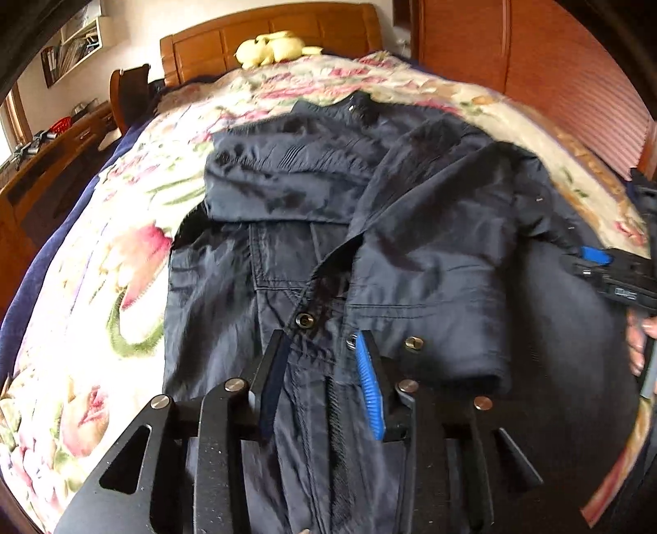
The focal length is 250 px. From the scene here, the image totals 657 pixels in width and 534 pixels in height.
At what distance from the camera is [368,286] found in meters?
0.157

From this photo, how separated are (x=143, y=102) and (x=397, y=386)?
1.459 meters

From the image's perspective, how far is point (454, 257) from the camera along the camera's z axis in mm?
149

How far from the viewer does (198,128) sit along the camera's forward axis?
52.1cm

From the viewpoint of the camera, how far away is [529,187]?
22.3cm

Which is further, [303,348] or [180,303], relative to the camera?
[180,303]

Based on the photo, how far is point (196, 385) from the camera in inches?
5.57

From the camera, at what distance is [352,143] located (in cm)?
29.3

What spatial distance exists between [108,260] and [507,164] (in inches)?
20.85

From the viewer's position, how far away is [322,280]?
6.91 inches

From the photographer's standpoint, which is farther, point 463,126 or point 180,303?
point 463,126

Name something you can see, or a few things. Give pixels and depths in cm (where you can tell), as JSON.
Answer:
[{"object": "chair", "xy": [129, 95]}, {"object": "wooden headboard", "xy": [270, 32]}, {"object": "wooden desk", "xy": [44, 160]}, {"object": "wooden wardrobe", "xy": [554, 66]}, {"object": "flowered bedspread", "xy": [136, 255], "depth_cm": 24.0}, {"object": "dark navy jacket", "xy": [320, 229], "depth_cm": 21.3}]

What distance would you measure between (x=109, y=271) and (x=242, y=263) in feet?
0.668

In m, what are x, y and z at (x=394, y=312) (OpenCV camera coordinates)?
(0.043, 0.022, 0.144)

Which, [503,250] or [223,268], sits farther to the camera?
[223,268]

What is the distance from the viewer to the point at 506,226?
0.166m

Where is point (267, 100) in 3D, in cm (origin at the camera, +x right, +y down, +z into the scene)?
(-16.1, -51.9, 60.4)

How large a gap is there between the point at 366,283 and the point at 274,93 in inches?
32.07
